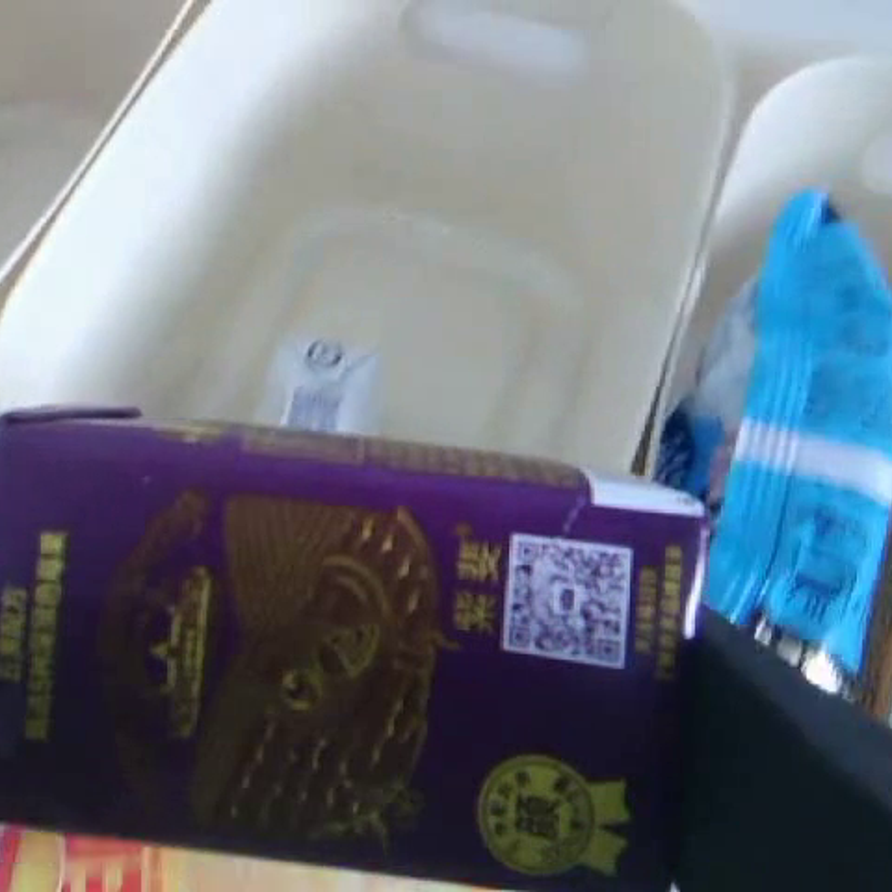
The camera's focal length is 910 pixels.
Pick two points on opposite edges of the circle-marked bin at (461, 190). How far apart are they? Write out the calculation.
Actual size ≈ 18.3 cm
Opposite edges: (85, 180), (701, 241)
Size in the image = sqrt((701 - 85)^2 + (241 - 180)^2) = 619 px
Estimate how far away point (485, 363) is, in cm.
40.2
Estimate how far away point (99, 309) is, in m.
0.30
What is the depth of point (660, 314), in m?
0.26
